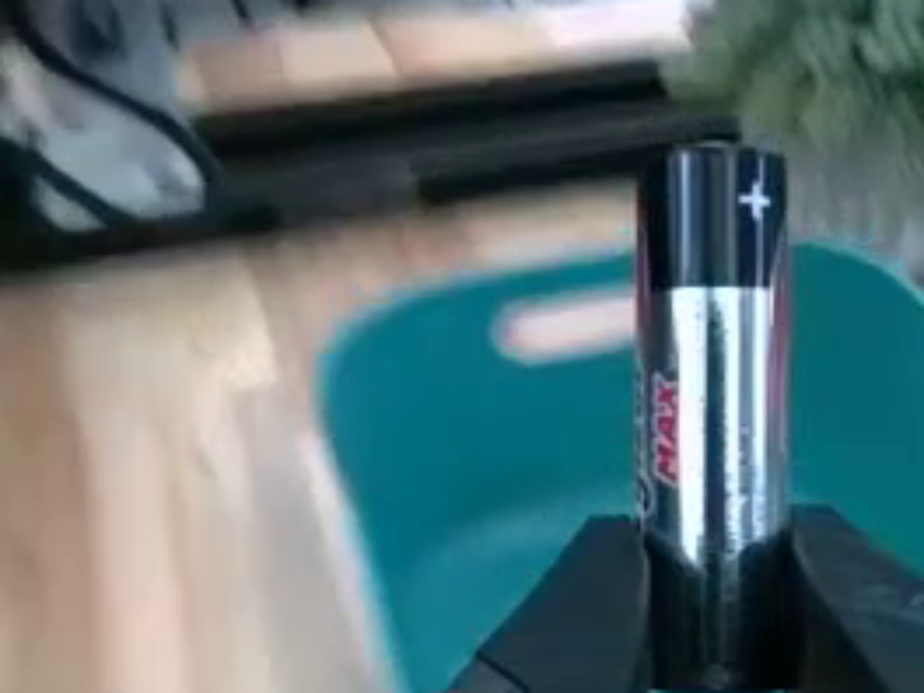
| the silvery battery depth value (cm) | 10 |
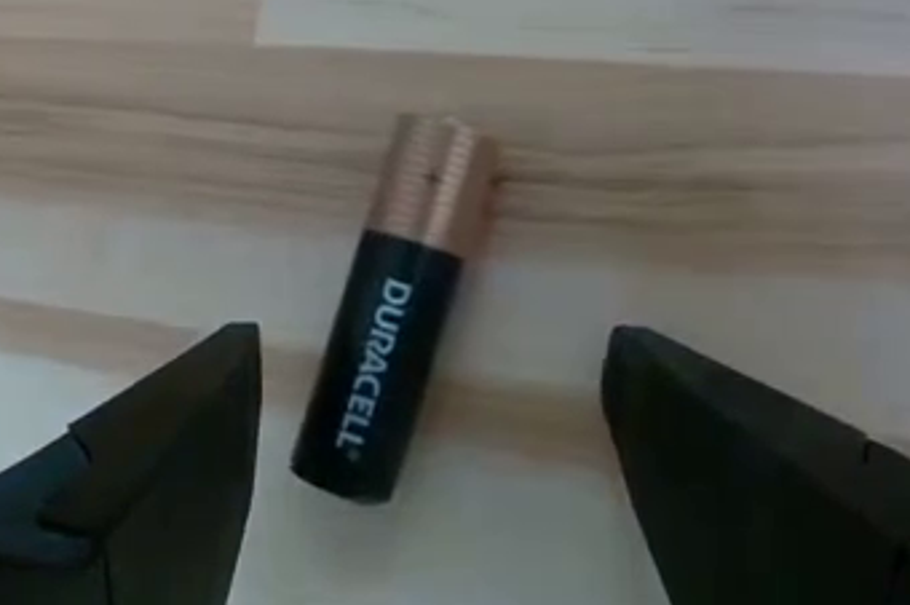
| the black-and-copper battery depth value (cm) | 11 |
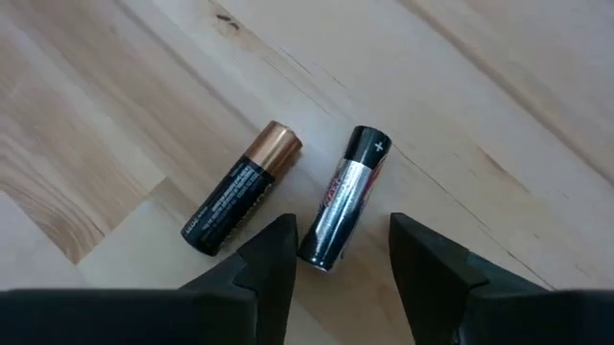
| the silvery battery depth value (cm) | 10 |
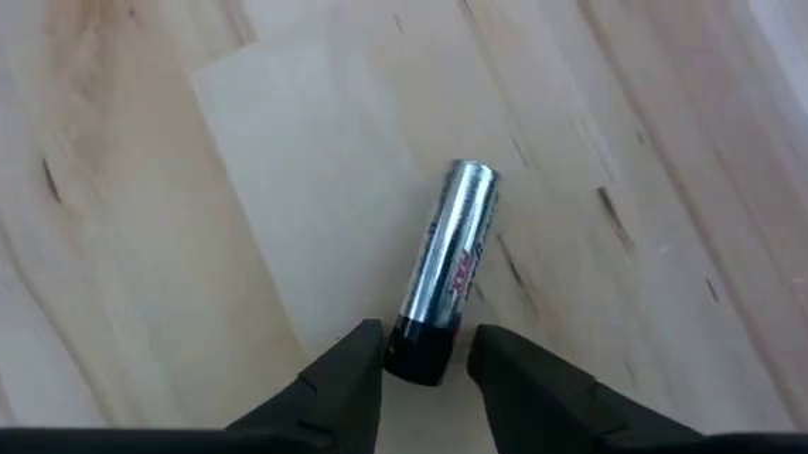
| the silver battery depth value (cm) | 9 |
